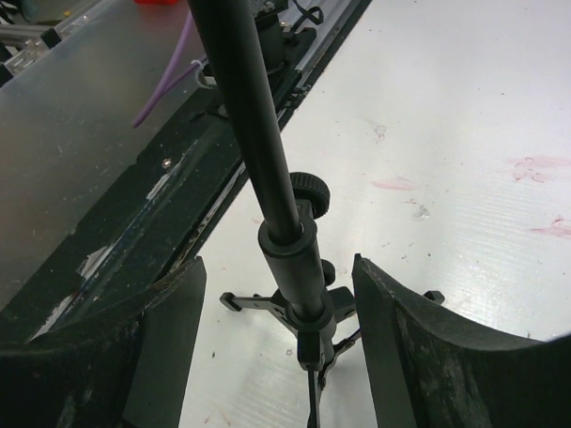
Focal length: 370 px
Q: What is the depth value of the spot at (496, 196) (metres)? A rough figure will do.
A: 0.30 m.
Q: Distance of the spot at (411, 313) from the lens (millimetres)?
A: Maybe 88 mm.
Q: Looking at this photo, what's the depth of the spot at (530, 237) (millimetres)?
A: Its depth is about 275 mm.
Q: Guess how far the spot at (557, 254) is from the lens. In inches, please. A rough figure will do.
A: The camera is 10 in from the spot at (557, 254).
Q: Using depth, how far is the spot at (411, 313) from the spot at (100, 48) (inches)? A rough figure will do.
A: My estimate is 29 in.
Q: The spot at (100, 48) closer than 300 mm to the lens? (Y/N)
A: N
